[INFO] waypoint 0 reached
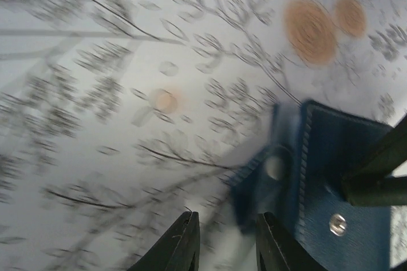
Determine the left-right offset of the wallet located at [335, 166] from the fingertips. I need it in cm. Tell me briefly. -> Probably 5.7cm to the right.
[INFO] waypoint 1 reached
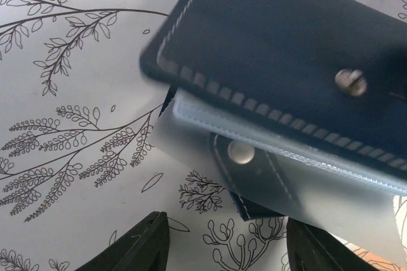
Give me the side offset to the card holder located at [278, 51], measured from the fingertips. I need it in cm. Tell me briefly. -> My estimate is 1.2cm to the right.
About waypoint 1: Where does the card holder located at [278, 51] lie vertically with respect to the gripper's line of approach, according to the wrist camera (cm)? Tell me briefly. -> 6.4cm up in the wrist view.
